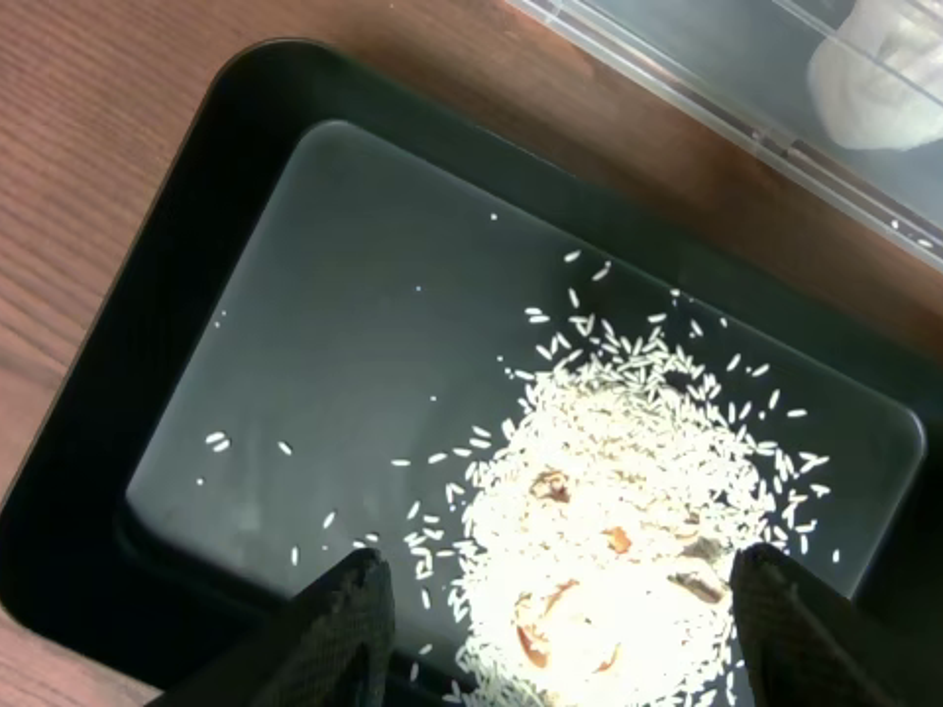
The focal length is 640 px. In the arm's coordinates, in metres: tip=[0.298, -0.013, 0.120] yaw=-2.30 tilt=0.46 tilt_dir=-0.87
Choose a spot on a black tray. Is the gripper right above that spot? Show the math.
Black tray: pixel (297, 317)
Spot straight below the gripper: (528, 451)
Gap right in the image ≈ -0.079 m
Gap up in the image ≈ 0.046 m
Image right, in the arm's axes = (cos(yaw), sin(yaw)) = (cos(-2.30), sin(-2.30)) = (-0.666, -0.746)
Image up, in the arm's axes = (-sin(yaw), cos(yaw)) = (0.746, -0.666)
Move = gap right × image right + gap up × image up = -0.079 × (-0.666, -0.746) + 0.046 × (0.746, -0.666) = (0.087, 0.028) m
Goal = tip + move = (0.298, -0.013) + (0.087, 0.028) = (0.385, 0.015) m
Distance to move = √(0.087² + 0.028²) = 0.091 m
Lined up (within 0.02 m)? 0.091 ≥ 0.02, so no
